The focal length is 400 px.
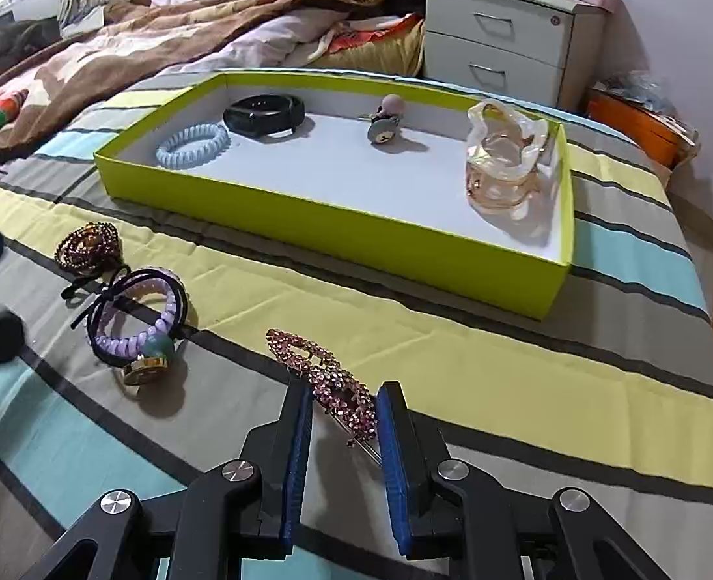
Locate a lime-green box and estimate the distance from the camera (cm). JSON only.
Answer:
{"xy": [344, 231], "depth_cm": 16.8}

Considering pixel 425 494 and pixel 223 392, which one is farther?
pixel 223 392

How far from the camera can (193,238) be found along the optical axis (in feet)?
0.648

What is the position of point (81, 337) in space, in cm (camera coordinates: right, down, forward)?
(-12.9, 2.2, 15.5)

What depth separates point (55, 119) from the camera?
482 millimetres

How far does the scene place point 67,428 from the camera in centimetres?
12.6

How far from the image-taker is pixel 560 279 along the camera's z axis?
14.1cm

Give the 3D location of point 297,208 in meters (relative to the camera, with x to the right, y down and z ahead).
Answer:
(-0.025, -0.035, 0.168)

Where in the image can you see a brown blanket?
[116,45]

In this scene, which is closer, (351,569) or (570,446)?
(351,569)

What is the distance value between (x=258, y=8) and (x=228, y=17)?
0.510 feet

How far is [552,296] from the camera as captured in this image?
148 mm

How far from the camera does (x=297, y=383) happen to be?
115mm

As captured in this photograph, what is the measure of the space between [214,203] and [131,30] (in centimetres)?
156.5

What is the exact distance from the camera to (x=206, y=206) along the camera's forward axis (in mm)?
193

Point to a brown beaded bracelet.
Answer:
(88, 247)

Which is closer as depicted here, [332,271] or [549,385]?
[549,385]

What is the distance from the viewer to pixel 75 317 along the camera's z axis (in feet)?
0.535

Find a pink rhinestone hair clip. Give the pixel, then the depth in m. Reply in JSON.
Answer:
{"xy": [328, 377], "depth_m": 0.128}

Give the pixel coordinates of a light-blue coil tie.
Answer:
(191,144)

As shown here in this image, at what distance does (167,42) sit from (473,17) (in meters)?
0.763

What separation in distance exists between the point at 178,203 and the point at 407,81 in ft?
0.835

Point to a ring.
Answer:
(139,329)
